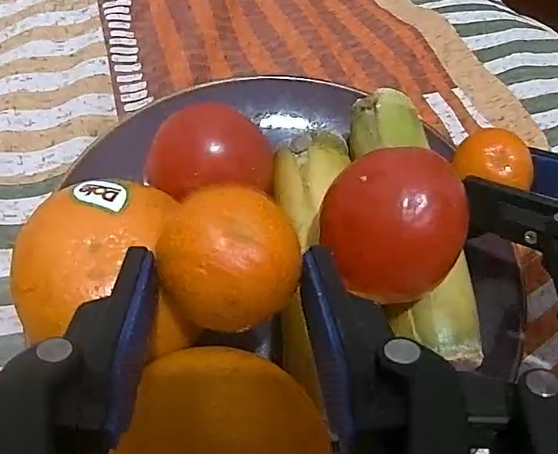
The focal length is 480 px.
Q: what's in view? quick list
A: oranges, tomatoes, bananas, a plate, patterned cloth, gripper fingers
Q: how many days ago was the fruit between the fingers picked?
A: can't tell from the photo
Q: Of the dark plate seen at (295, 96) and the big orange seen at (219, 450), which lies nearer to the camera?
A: the big orange
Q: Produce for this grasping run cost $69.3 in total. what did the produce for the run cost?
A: $69.3
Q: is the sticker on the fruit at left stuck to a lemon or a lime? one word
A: Orange
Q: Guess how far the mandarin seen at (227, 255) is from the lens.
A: 10 cm
